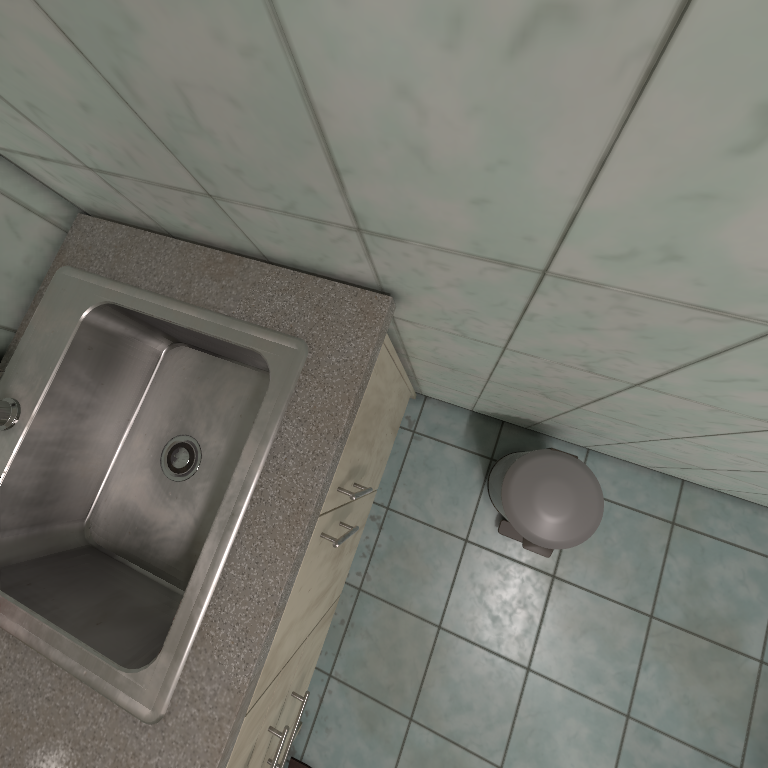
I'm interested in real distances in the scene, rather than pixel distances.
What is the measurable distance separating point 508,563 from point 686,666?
22.48 inches

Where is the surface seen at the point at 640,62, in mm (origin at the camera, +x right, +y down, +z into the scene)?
(119, -149, 167)

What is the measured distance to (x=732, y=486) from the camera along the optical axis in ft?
3.378

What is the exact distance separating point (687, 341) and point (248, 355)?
0.595 metres

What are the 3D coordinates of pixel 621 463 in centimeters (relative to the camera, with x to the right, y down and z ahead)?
(81.9, 27.4, 124.1)

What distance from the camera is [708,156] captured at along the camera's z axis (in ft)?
0.644

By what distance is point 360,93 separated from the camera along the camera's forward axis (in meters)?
0.234

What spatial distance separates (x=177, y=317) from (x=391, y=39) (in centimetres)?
51.3

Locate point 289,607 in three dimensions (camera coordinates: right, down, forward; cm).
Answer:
(-17.3, 41.0, 66.0)

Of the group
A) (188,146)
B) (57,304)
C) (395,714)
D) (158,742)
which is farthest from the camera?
(395,714)

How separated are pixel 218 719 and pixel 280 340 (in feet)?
1.616

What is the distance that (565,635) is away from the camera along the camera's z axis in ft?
3.833

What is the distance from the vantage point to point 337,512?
2.565ft

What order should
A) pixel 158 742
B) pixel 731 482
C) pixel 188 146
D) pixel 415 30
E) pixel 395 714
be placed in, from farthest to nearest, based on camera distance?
pixel 395 714
pixel 731 482
pixel 158 742
pixel 188 146
pixel 415 30

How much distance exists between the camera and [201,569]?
487 millimetres

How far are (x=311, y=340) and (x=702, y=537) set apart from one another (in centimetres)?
141.0

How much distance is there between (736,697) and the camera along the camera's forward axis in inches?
41.95

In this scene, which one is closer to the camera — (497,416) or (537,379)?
(537,379)

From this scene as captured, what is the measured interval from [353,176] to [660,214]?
0.769 ft

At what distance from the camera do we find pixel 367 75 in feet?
0.722

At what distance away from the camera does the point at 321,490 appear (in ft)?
1.603

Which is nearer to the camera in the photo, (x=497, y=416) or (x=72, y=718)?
(x=72, y=718)

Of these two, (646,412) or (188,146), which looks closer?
(188,146)
